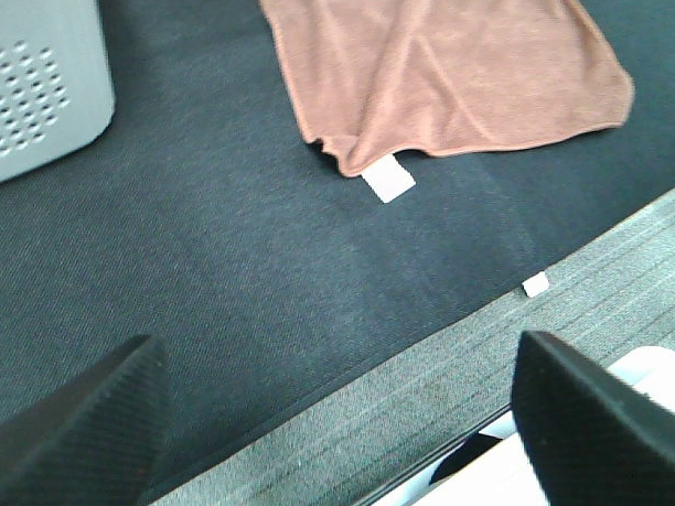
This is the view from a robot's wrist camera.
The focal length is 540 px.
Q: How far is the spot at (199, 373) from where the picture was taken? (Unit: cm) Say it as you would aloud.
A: thirty-three centimetres
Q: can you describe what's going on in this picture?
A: a brownish-pink cloth with a small white tag lies on a dark fabric surface, with part of a light perforated object in the top left corner. a grey textured strip runs diagonally along the edge of the dark surface, with something smooth and white beyond it. two blurry dark gripper fingers poke in from the bottom.
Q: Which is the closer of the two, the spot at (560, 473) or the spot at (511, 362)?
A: the spot at (560, 473)
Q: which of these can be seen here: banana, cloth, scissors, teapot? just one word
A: cloth
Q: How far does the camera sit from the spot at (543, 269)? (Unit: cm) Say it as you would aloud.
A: forty-two centimetres
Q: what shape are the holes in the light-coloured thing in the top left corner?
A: small and roundish
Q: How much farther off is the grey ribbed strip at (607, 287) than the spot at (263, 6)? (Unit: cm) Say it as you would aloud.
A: eighty-two centimetres
